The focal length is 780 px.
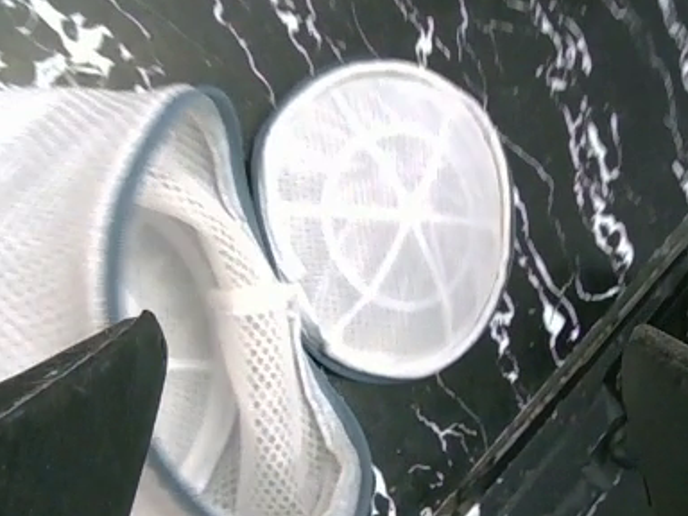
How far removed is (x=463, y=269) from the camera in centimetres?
39.6

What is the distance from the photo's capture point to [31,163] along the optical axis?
0.222 metres

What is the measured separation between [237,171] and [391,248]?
0.274 feet

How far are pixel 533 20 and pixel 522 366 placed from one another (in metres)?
0.206

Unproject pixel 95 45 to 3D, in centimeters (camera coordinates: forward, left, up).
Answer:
(32.1, 10.0, 8.7)

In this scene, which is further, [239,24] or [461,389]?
[461,389]

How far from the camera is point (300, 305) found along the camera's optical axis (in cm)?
34.0

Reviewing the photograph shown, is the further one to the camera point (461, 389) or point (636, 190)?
point (636, 190)

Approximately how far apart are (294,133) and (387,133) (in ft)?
0.163

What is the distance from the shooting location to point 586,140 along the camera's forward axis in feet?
1.553

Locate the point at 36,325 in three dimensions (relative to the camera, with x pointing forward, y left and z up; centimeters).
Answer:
(20.7, 7.9, -1.7)

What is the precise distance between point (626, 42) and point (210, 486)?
0.391 m

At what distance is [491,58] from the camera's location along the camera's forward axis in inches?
17.16

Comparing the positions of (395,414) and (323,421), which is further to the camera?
(395,414)

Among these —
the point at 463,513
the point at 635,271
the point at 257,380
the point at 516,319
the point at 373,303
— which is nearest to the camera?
the point at 257,380

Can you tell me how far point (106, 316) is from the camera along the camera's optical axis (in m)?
0.186

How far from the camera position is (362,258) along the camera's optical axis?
1.189ft

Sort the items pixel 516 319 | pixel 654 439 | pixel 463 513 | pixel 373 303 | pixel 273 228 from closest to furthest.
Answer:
pixel 654 439
pixel 273 228
pixel 373 303
pixel 463 513
pixel 516 319

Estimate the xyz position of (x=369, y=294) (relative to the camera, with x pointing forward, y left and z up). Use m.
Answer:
(0.363, -0.013, -0.017)

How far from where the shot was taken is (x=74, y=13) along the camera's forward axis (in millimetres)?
317

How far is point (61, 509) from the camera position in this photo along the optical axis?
0.111m

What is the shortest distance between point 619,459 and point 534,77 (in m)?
0.238

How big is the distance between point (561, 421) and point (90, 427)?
0.371 meters
